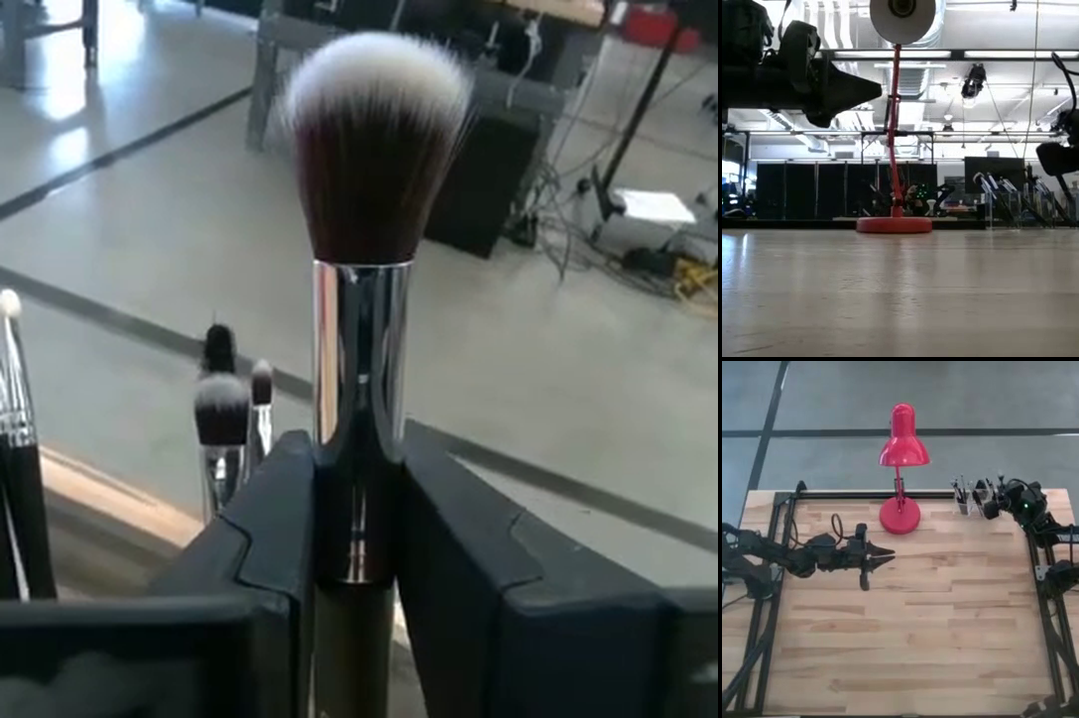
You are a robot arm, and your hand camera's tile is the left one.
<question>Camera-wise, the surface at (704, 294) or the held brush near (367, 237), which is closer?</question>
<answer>held brush near (367, 237)</answer>
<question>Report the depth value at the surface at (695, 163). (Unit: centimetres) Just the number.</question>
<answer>371</answer>
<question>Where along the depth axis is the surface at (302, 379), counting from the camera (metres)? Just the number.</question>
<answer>1.65</answer>
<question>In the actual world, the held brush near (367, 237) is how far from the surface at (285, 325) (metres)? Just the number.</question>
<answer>1.75</answer>
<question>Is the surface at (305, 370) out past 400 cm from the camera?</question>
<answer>no</answer>
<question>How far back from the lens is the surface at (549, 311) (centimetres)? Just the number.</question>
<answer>223</answer>
